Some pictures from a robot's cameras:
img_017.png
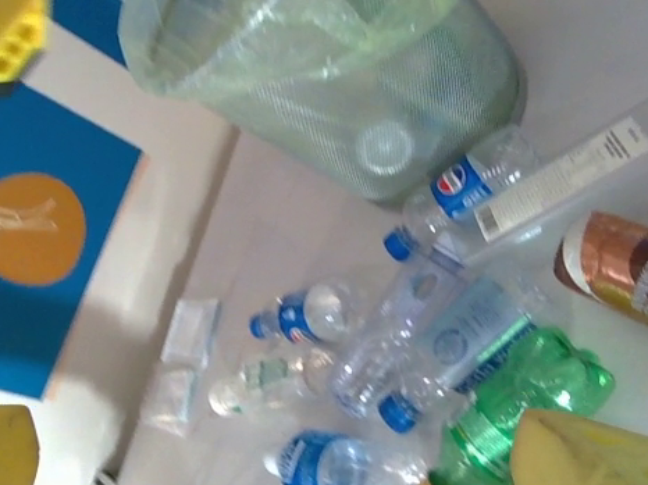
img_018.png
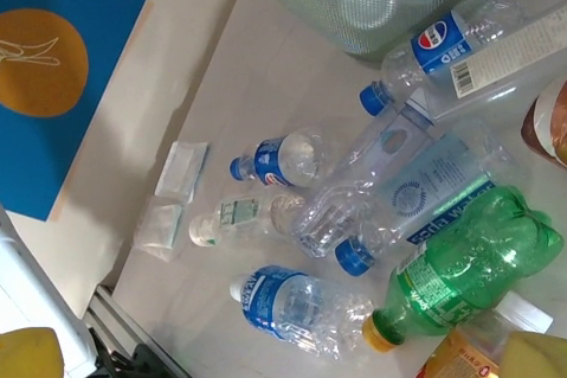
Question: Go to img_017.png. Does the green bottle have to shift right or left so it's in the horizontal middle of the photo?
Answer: Left.

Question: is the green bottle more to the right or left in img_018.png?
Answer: Right.

